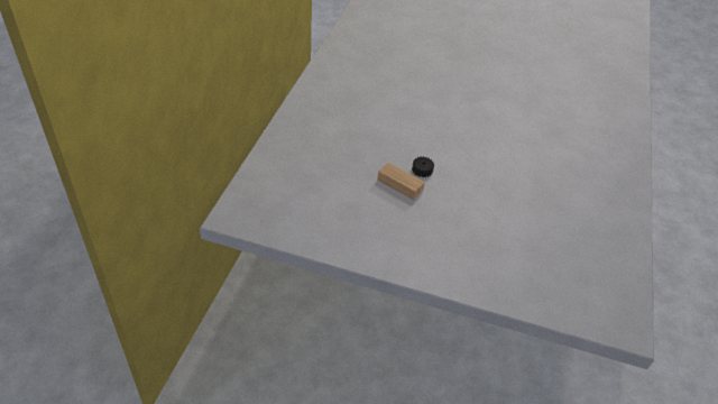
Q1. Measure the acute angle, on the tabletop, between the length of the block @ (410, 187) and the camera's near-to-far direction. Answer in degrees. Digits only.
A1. 58

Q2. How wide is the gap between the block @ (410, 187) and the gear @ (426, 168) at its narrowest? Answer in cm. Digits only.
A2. 2.5

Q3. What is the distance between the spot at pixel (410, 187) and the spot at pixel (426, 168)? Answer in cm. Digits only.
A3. 6.7

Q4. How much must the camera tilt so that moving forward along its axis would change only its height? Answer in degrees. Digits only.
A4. 44

